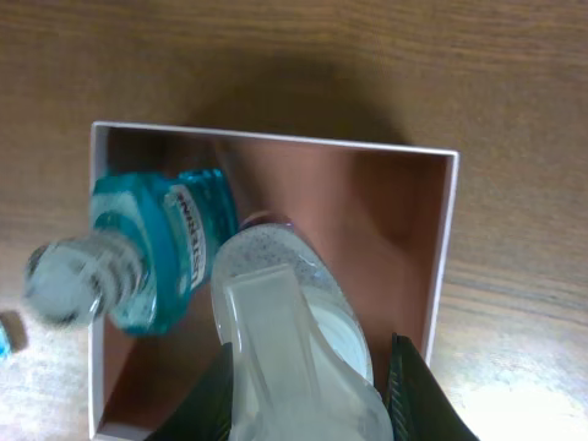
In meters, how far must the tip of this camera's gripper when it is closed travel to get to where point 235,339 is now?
0.02

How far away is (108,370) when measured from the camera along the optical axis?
0.25 metres

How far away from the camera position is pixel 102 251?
0.14m

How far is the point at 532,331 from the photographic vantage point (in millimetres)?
293

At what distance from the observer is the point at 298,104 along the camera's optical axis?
28.9cm

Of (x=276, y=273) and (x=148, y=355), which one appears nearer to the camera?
(x=276, y=273)

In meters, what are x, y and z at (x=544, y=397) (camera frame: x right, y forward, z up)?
(0.189, 0.299, -0.134)

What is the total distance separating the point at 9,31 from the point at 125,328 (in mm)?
274

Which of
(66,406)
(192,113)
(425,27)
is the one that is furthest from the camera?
(66,406)

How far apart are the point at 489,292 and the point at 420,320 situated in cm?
9.5

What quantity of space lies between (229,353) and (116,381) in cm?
21.6

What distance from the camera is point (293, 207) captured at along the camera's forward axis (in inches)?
11.73

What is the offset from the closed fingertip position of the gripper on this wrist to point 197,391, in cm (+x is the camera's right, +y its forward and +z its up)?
(-1.6, -2.6, 0.5)

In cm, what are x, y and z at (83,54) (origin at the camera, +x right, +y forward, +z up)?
(-16.1, 30.1, 12.7)

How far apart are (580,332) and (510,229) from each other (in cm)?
9.3

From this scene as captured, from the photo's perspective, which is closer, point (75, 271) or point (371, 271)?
point (75, 271)

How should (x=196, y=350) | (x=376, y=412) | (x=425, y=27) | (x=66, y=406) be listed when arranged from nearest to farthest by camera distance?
(x=376, y=412), (x=425, y=27), (x=196, y=350), (x=66, y=406)

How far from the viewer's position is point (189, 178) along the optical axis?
0.811 feet

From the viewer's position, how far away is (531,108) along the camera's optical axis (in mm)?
273

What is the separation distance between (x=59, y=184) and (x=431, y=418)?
1.105 feet

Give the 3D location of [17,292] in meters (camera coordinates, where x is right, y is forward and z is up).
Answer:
(-0.236, 0.334, -0.061)

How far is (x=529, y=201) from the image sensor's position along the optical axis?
28.1 cm

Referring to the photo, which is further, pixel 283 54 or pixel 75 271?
pixel 283 54

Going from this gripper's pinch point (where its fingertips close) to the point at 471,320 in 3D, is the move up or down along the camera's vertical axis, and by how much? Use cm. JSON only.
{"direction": "down", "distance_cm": 4.0}

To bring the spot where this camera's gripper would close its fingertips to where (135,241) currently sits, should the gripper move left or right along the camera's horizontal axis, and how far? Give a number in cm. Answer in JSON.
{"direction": "left", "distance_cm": 6.6}

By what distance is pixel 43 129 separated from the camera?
0.31 metres

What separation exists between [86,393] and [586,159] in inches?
17.06
